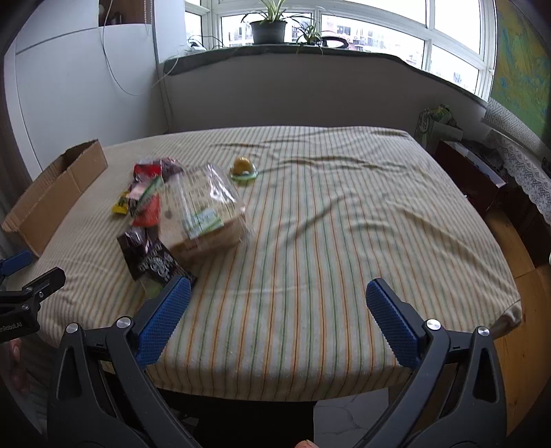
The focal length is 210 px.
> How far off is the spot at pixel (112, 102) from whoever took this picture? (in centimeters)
42.8 cm.
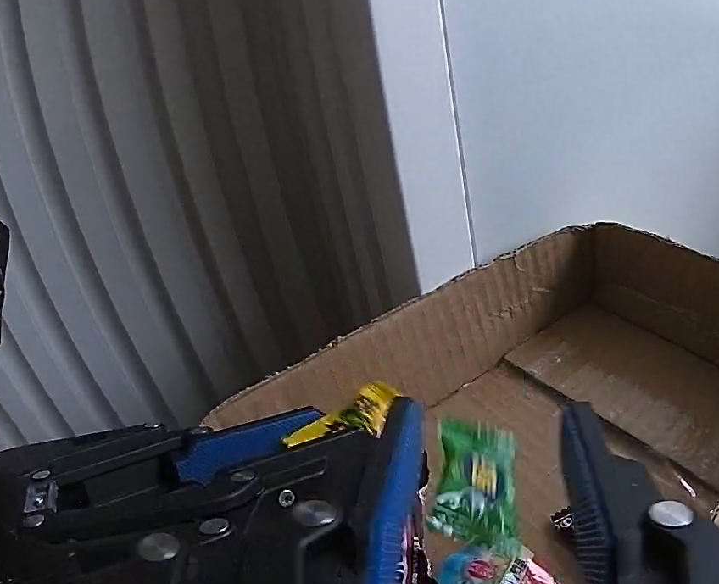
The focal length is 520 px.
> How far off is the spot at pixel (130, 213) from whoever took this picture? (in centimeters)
30.9 cm.
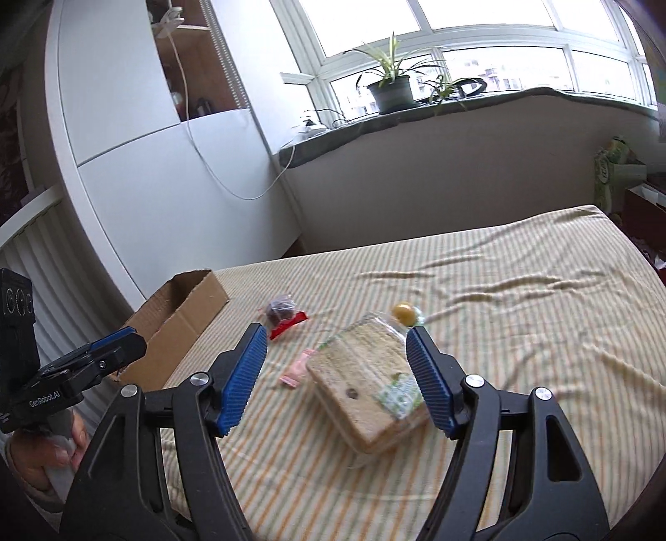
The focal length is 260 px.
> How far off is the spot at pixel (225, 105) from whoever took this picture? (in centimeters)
69.5 cm.
